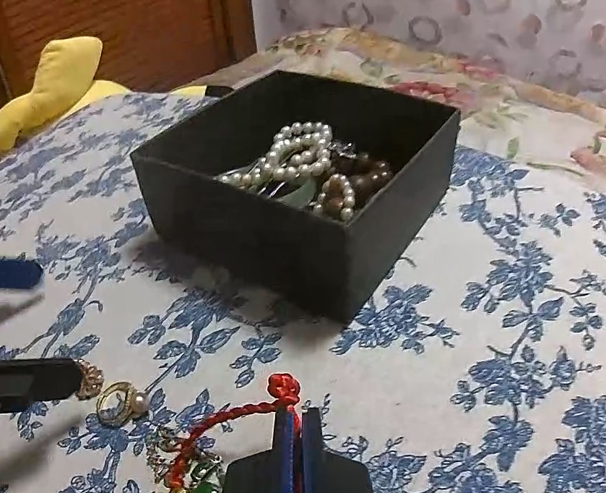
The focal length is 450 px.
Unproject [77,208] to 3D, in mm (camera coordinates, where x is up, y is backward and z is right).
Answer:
(31, -286, -158)

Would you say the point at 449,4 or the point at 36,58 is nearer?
the point at 36,58

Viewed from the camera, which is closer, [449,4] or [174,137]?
[174,137]

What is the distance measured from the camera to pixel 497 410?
157 millimetres

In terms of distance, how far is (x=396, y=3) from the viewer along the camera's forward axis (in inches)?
72.14

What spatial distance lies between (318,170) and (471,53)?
1.941 metres

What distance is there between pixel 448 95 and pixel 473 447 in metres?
1.094

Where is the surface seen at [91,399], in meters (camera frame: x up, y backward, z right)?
(-0.065, -0.172, -0.094)

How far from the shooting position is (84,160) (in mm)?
342

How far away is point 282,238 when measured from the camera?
0.592 ft

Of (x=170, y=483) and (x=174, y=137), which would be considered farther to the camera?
(x=174, y=137)

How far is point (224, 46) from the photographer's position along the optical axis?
4.350 ft

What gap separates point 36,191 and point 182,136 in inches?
6.64

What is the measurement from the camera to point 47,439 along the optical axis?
15.7 centimetres

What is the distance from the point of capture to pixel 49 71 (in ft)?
1.878

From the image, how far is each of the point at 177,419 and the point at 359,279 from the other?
0.094m

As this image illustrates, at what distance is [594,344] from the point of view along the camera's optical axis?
17.5 centimetres
